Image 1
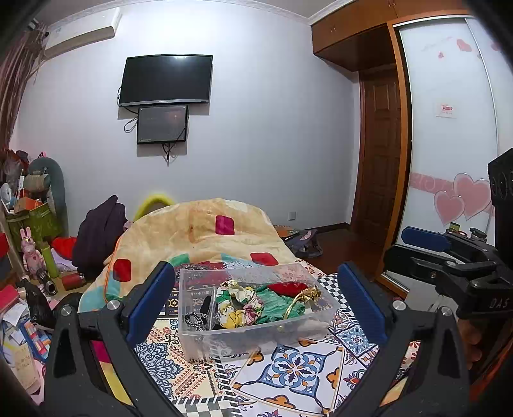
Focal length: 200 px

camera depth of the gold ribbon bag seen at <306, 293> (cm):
30
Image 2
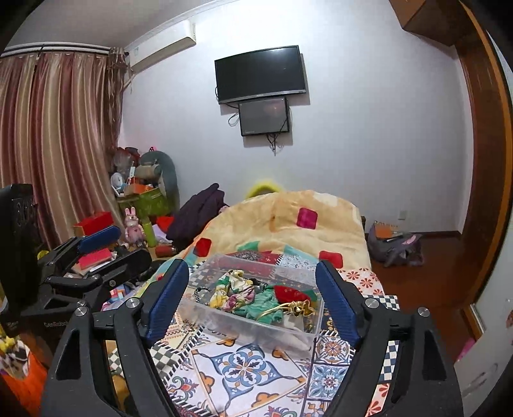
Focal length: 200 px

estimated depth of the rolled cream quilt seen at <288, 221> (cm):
83
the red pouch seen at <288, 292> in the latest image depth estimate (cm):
32
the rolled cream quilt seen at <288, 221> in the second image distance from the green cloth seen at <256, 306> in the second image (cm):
57
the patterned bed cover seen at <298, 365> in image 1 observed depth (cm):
23
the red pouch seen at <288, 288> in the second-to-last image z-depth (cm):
32
